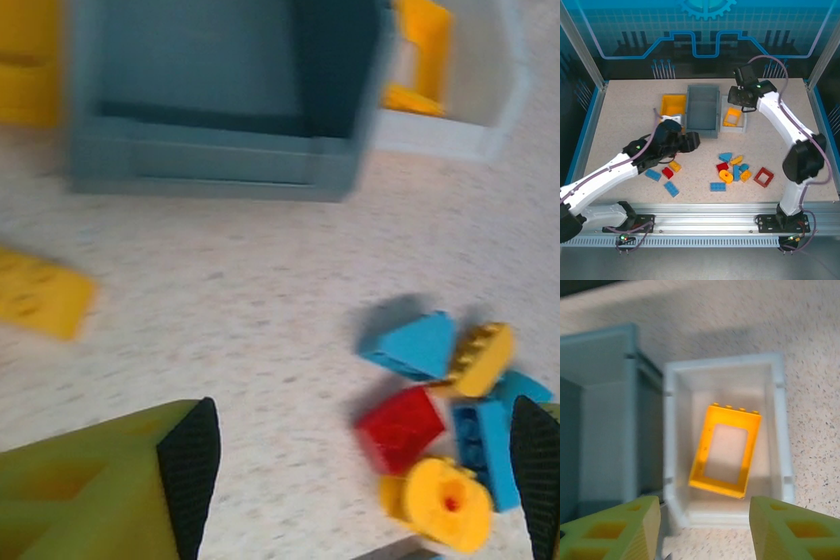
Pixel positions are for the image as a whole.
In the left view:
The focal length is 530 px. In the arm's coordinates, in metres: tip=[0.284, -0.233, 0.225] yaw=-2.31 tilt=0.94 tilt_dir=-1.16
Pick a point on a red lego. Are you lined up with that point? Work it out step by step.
Red lego: pixel (400, 428)
Where the gripper would land, going straight down: (165, 426)
Error right in the image ≈ 0.128 m
Error up in the image ≈ 0.000 m
Image right, in the arm's axes = (cos(yaw), sin(yaw)) = (cos(-2.31), sin(-2.31)) = (-0.674, -0.739)
Image up, in the arm's axes = (-sin(yaw), cos(yaw)) = (0.739, -0.674)
Move = error right * image right + error up * image up = 0.128 * (-0.674, -0.739) + 0.000 * (0.739, -0.674) = (-0.086, -0.095) m
New position = tip + move = (0.284, -0.233) + (-0.086, -0.095) = (0.198, -0.328) m
Length of the move = sqrt((-0.086)^2 + (-0.095)^2) = 0.128 m
Lined up (within 0.02 m)? 0.128 >= 0.02, so no
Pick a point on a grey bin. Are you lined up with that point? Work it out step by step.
Grey bin: pixel (210, 168)
Where the gripper would land, going straight down: (165, 426)
Error right in the image ≈ -0.003 m
Error up in the image ≈ 0.125 m
Image right, in the arm's axes = (cos(yaw), sin(yaw)) = (cos(-2.31), sin(-2.31)) = (-0.674, -0.739)
Image up, in the arm's axes = (-sin(yaw), cos(yaw)) = (0.739, -0.674)
Move = error right * image right + error up * image up = -0.003 * (-0.674, -0.739) + 0.125 * (0.739, -0.674) = (0.094, -0.082) m
New position = tip + move = (0.284, -0.233) + (0.094, -0.082) = (0.378, -0.315) m
Length of the move = sqrt(0.094^2 + (-0.082)^2) = 0.125 m
Lined up (within 0.02 m)? 0.125 >= 0.02, so no
